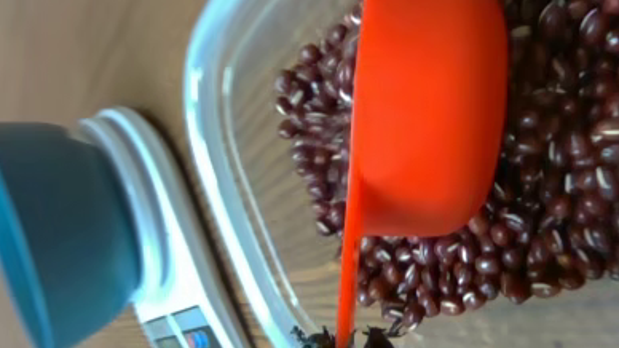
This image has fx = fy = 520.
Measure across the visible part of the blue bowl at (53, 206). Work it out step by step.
Physical span ≈ 13.8 cm
Edges: (21, 123), (99, 327)
Span in pixels = sqrt((99 - 21)^2 + (327 - 123)^2) = 218 px
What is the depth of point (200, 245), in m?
0.340
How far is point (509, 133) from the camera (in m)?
0.133
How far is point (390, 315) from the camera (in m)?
0.157
